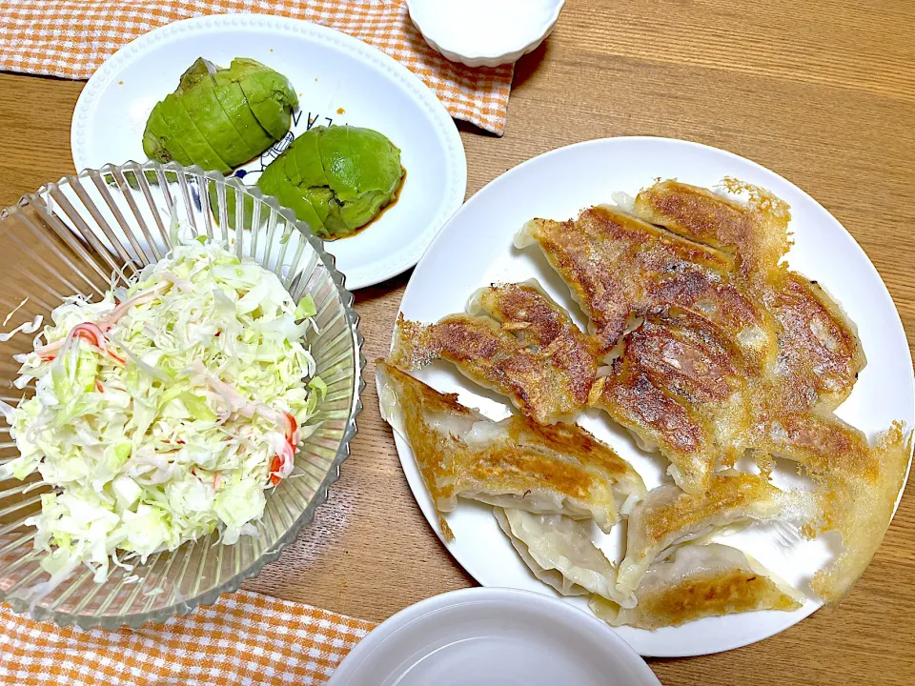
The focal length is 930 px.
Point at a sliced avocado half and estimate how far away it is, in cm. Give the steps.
Location: (211, 114)
Edge pixels: (187, 70), (238, 164)
Size in pixels = √((238 - 187)² + (164 - 70)²) = 107 px
True size ≈ 5.8 cm
Distance = focal length · true size / size in pixels = 930 · 5.8 / 107 = 50.4 cm
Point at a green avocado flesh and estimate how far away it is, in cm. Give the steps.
Location: (219, 114)
Edge pixels: (143, 143), (292, 90)
Size in pixels = √((292 - 143)² + (143 - 90)²) = 158 px
True size ≈ 8.6 cm
Distance = focal length · true size / size in pixels = 930 · 8.6 / 158 = 50.6 cm
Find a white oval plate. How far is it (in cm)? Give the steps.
Location: (322, 100)
Edge pixels: (111, 57), (465, 177)
Size in pixels = √((465 - 111)² + (177 - 57)²) = 374 px
True size ≈ 21.1 cm
Distance = focal length · true size / size in pixels = 930 · 21.1 / 374 = 52.5 cm
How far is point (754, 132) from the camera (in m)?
0.524
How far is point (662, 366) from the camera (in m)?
0.465
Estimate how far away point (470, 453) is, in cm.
46.4
